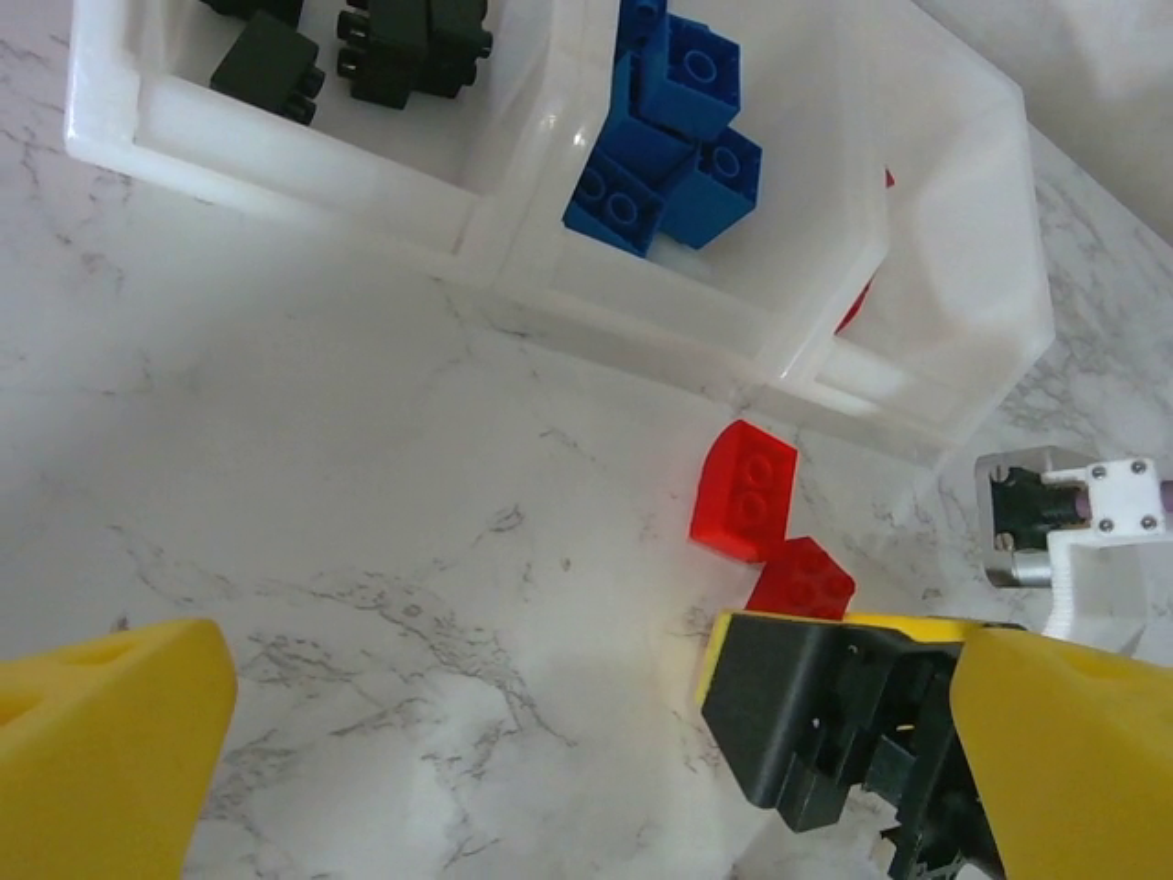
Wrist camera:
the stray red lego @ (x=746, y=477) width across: 37 mm
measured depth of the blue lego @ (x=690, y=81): 255 mm
